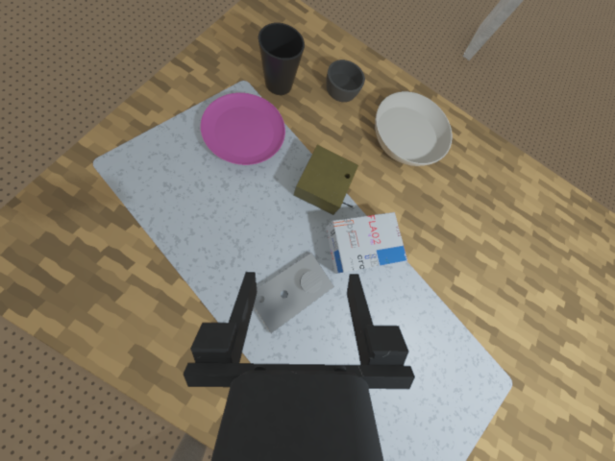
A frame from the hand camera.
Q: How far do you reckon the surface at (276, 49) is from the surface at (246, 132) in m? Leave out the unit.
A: 0.146
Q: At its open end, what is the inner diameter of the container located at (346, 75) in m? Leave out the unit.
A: 0.062
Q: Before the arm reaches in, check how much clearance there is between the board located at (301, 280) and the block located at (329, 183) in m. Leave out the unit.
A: 0.073
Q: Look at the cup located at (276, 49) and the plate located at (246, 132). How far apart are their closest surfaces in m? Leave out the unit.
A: 0.028
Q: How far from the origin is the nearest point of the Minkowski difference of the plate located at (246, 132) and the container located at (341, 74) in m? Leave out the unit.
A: 0.107
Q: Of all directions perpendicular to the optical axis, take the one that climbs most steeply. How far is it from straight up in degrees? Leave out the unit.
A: 73
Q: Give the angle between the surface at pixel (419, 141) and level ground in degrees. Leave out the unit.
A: 0
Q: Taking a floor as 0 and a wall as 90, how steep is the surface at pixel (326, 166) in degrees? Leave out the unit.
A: 0
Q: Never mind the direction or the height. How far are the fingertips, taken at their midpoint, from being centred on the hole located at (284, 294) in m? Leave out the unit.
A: 0.013
